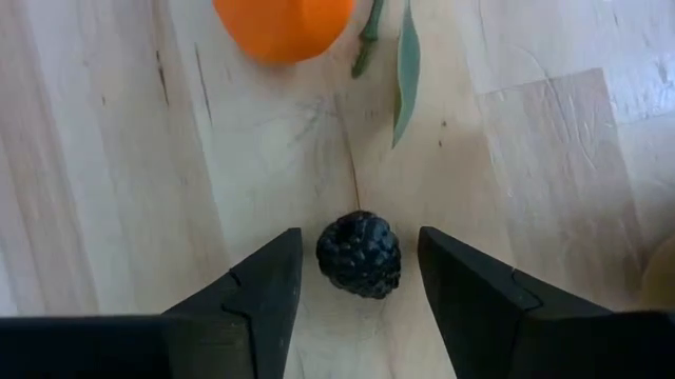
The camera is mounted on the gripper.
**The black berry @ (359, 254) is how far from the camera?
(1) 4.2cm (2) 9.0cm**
(2)

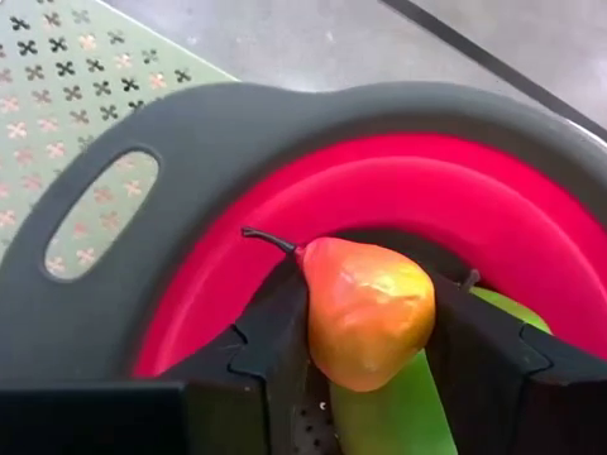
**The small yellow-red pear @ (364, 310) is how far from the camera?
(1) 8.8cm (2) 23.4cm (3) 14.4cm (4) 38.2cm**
(1)

